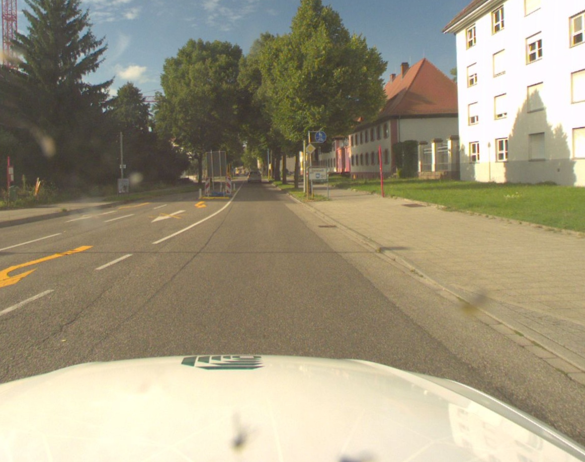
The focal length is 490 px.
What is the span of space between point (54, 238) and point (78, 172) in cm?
2520

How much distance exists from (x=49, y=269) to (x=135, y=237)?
4140 millimetres

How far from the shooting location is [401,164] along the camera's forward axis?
5355 centimetres

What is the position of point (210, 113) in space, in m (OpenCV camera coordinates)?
(-9.41, -13.02, 53.14)

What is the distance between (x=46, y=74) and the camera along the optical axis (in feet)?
107

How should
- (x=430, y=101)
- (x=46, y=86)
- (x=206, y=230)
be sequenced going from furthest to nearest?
(x=430, y=101) > (x=46, y=86) > (x=206, y=230)

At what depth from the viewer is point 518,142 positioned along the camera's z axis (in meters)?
30.9

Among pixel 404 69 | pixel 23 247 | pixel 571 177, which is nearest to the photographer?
pixel 23 247

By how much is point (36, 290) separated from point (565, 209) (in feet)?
44.8

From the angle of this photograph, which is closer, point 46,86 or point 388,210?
point 388,210

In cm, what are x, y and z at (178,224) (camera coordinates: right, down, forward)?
(-351, -18, 1460)

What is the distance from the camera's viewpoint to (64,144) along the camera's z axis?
33.0m

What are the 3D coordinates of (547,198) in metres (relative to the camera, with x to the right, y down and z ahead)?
(8.42, -1.19, 18.12)

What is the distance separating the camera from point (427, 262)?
8.67 metres

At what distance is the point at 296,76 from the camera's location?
939 inches

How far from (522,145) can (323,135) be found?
502 inches

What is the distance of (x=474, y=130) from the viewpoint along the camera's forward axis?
3624 centimetres

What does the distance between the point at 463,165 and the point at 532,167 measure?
8.89 m

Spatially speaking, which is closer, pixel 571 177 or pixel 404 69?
pixel 571 177

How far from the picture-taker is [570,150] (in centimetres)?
2637

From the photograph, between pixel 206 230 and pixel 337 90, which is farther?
pixel 337 90

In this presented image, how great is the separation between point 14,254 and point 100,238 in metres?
2.45

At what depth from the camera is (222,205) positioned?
23488mm
